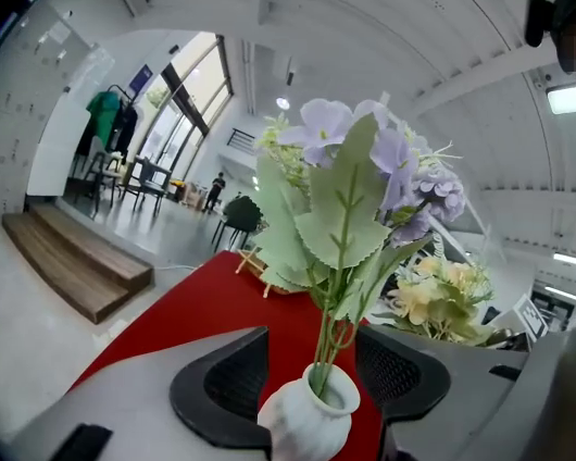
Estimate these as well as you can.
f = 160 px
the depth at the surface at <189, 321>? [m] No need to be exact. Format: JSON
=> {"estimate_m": 0.2}
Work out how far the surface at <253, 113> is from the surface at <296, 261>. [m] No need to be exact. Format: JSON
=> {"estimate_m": 7.4}
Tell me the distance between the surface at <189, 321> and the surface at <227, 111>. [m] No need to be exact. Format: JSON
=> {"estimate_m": 7.2}
